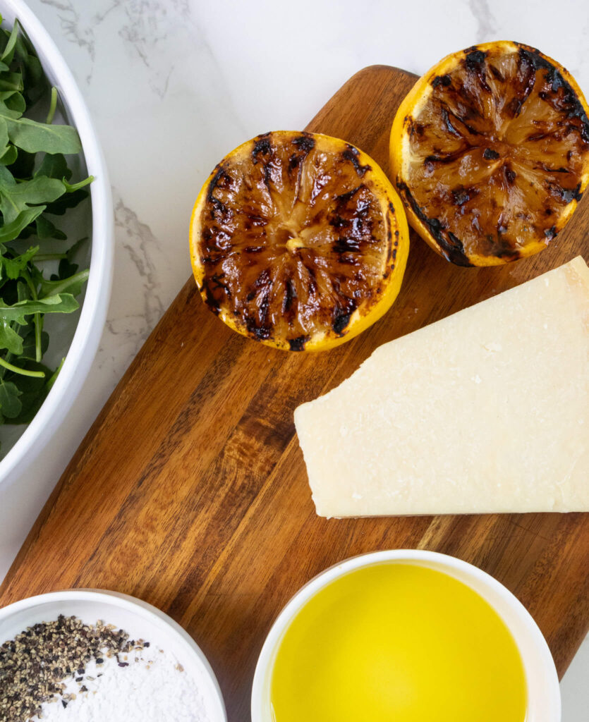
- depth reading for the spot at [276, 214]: 279mm
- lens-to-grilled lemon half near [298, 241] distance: 278mm
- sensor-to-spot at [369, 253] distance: 273mm
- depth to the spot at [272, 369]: 301mm
